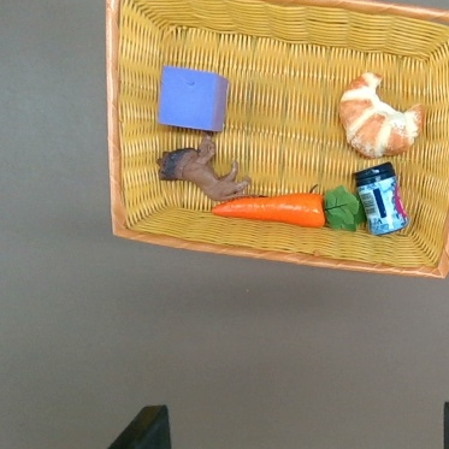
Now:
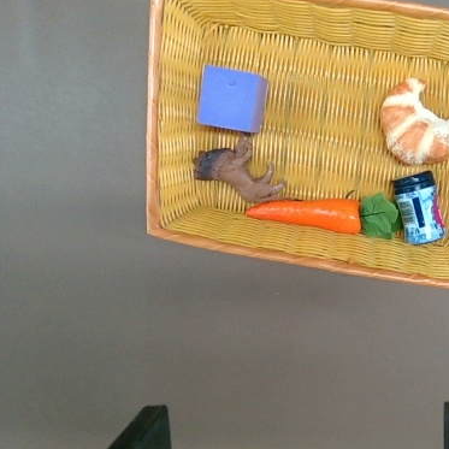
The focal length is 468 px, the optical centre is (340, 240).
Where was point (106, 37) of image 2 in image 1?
[65, 42]
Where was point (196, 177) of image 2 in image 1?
[161, 177]
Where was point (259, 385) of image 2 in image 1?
[233, 382]
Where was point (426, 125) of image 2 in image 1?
[383, 118]
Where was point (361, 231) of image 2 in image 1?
[325, 224]
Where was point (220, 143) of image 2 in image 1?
[184, 143]
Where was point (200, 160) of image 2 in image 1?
[164, 161]
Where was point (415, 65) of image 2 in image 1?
[371, 60]
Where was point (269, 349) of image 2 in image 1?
[241, 346]
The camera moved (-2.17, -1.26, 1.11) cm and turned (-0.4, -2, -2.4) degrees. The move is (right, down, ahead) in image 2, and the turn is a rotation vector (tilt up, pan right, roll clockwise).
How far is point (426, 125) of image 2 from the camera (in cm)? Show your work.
In image 1: (383, 118)
Lens distortion: small
With the camera's turn undone = (383, 118) rotated by (0.4, 2, 2.4) degrees = (405, 116)
Parallax in x = 405 - 426 = -21 px
Pixels from centre = 405 - 340 = 65 px
Depth = (focal length * move right - pixels from centre * move ahead) / parallax = (468 * (-2.17) - 65 * 1.11) / (-21) = (-1015.56 - 72.15) / (-21) = -1087.71 / (-21) = 51.8 cm
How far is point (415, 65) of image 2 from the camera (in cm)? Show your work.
In image 1: (371, 60)
Lens distortion: small
With the camera's turn undone = (371, 60) rotated by (0.4, 2, 2.4) degrees = (395, 57)
Parallax in x = 395 - 415 = -20 px
Pixels from centre = 395 - 340 = 55 px
Depth = (focal length * move right - pixels from centre * move ahead) / parallax = (468 * (-2.17) - 55 * 1.11) / (-20) = (-1015.56 - 61.05) / (-20) = -1076.61 / (-20) = 53.8 cm
